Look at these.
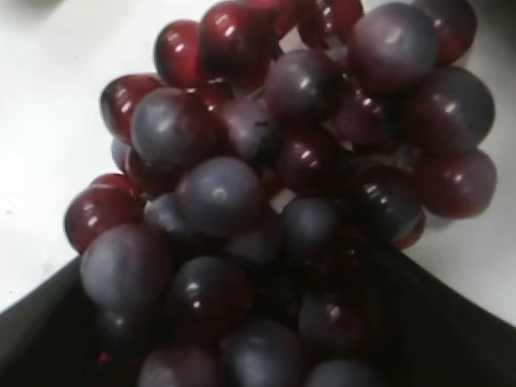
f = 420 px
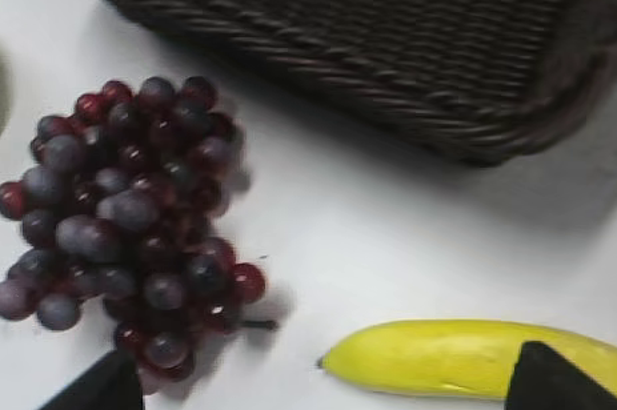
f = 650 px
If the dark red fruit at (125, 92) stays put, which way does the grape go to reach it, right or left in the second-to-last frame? left
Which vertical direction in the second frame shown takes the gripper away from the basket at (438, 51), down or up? down
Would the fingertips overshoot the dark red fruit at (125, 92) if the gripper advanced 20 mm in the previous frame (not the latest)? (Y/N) Y
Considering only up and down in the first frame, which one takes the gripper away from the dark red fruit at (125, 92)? down
